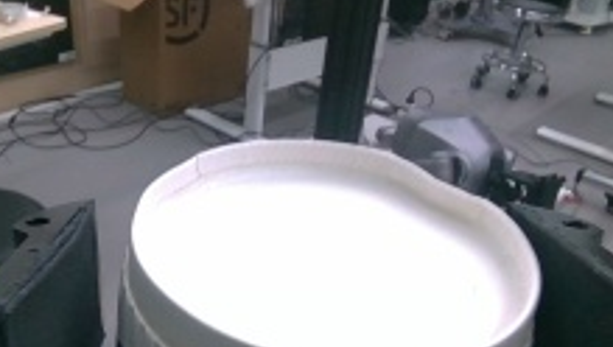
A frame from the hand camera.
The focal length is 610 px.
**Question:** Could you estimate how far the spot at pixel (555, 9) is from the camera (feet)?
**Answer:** 10.6

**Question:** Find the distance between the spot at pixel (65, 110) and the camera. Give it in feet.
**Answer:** 8.2

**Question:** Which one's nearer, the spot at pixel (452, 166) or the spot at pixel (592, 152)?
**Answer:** spot at pixel (452, 166)

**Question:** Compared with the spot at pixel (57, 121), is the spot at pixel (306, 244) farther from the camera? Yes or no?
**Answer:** no

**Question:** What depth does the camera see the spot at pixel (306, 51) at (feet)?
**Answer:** 7.6

